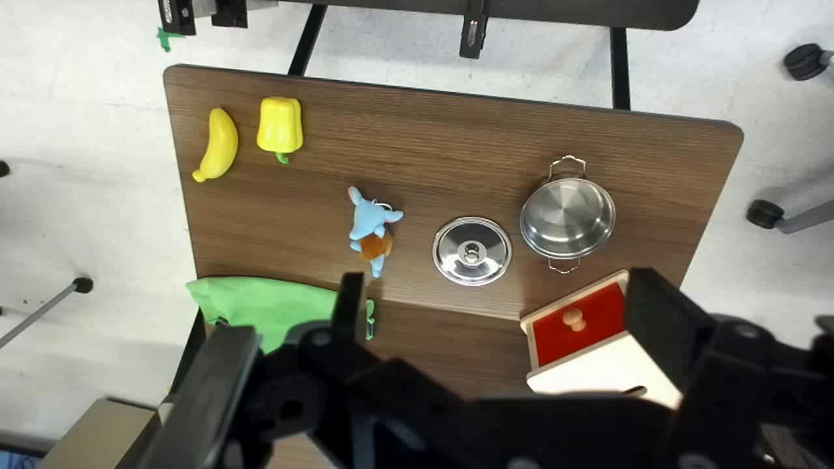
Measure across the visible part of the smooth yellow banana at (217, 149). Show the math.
Real size ≈ 8.1 cm
Edges: (210, 178), (228, 114)
Size in the image = √((228 − 210)² + (178 − 114)²) = 66 px
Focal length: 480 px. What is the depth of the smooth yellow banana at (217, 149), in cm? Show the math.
Distance from the camera = focal length × real size ÷ size in the image = 480 × 8.1 ÷ 66 = 58.9 cm
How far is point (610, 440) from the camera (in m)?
0.09
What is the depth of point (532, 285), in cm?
60.1
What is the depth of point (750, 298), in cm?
133.2
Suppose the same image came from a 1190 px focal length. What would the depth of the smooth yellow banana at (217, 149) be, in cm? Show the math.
Distance from the camera = focal length × real size ÷ size in the image = 1190 × 8.1 ÷ 66 = 146.0 cm
